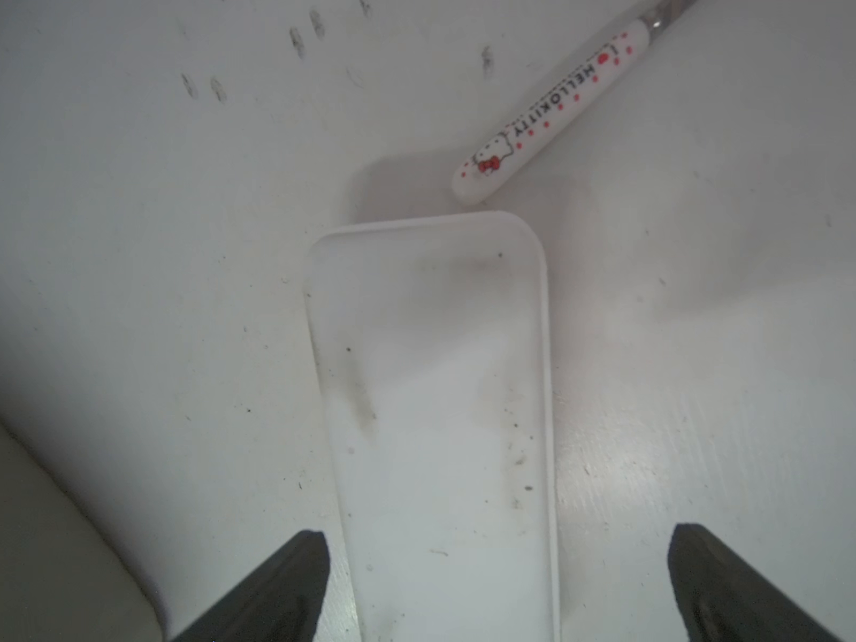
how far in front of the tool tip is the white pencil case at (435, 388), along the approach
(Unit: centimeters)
5.2 cm.
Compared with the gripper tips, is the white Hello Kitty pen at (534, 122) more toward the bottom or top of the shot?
Top.
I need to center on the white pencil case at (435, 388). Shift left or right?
Left.
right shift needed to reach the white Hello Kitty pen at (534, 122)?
Yes.
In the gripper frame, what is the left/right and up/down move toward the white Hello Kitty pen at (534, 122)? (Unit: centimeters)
Right by 2.1 cm and up by 9.3 cm.
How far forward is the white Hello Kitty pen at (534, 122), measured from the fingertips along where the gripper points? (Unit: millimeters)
93 mm.
